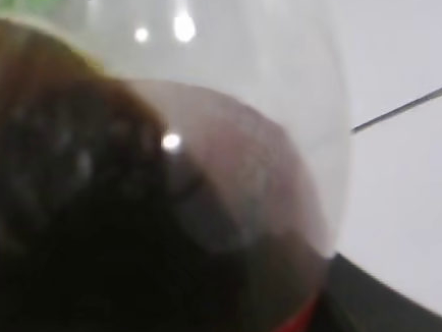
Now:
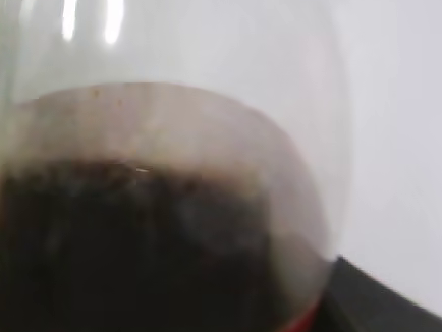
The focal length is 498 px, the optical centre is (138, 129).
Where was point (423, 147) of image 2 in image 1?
out of view
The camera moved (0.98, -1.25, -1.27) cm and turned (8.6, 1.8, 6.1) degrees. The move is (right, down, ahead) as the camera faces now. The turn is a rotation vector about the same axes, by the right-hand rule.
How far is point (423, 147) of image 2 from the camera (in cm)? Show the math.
In image 1: out of view, so can't triangulate
Depth ~ 30.6 cm
